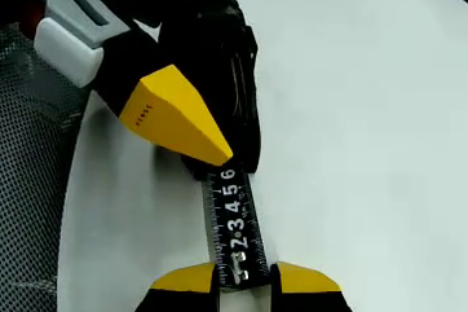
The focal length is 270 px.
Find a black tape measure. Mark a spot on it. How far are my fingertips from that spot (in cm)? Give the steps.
Where the fingertips would meet: at (254, 252), depth: about 12.5 cm
Black tape measure: at (241, 262), depth: about 10.7 cm
Ahead = object depth - fingertip depth = 10.7 - 12.5 = -1.8 cm
Right of the fingertips: about -0.6 cm
Down from the fingertips: about -0.4 cm
Total distance = sqrt(ahead^2 + right^2 + down^2) = sqrt((-1.8)^2 + (-0.6)^2 + (-0.4)^2) = 1.9 cm
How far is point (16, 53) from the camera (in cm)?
17.4
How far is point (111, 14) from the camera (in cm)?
10.7
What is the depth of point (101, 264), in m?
0.129
